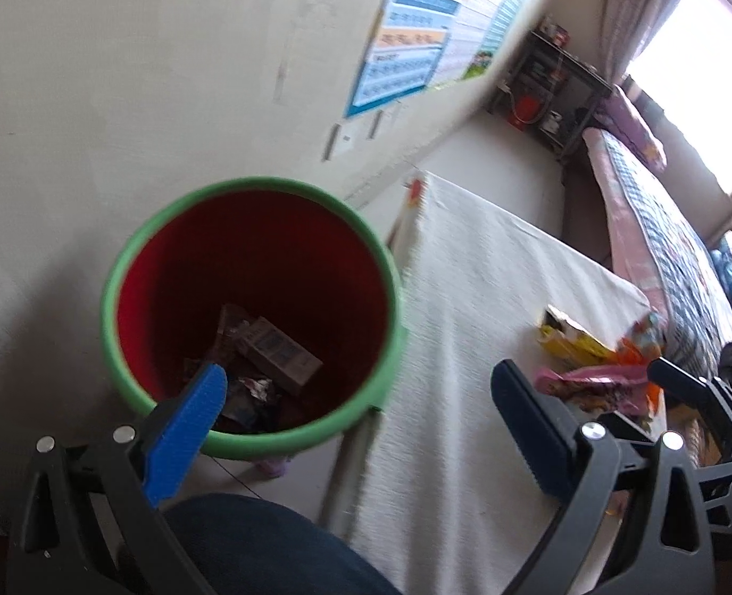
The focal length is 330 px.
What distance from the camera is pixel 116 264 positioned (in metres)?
0.209

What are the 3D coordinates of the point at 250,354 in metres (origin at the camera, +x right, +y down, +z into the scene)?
(-0.154, 0.078, 0.415)

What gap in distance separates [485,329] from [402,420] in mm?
137

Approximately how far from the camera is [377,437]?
0.759 ft

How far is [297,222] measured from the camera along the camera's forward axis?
317mm

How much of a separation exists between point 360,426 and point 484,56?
144.7cm

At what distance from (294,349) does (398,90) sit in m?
0.615

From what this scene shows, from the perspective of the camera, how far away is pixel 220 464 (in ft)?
1.787

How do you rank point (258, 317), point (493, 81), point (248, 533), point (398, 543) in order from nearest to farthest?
point (248, 533) < point (398, 543) < point (258, 317) < point (493, 81)

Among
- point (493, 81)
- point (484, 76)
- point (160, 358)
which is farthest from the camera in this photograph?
point (493, 81)

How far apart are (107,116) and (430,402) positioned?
0.372 m

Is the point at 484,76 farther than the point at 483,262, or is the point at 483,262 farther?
the point at 484,76

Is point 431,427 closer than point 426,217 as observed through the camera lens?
Yes

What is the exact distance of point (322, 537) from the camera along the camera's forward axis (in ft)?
0.520

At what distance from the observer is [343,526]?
0.193 meters

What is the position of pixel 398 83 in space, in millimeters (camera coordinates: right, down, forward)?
(76, -481, 624)

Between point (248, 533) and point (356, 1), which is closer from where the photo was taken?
point (248, 533)

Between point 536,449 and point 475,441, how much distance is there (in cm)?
20.4

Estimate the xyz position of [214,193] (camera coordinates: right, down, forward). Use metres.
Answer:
(-0.144, -0.097, 0.275)

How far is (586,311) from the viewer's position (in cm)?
40.3

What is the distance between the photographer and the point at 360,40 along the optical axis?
1.305 ft

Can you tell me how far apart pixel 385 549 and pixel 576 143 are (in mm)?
2534

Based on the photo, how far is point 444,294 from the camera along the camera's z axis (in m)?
0.329
